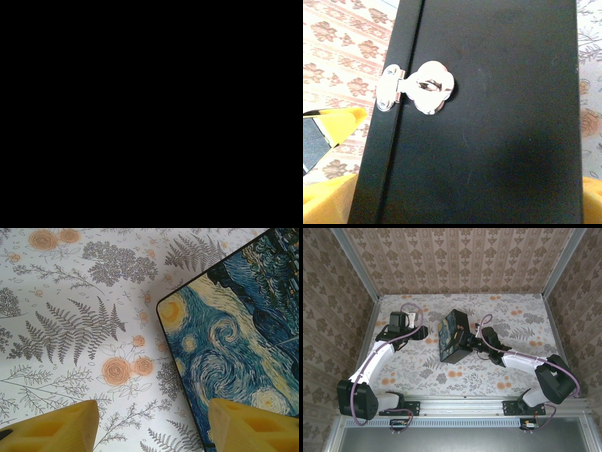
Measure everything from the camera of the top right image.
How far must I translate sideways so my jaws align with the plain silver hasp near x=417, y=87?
left 0.6 in
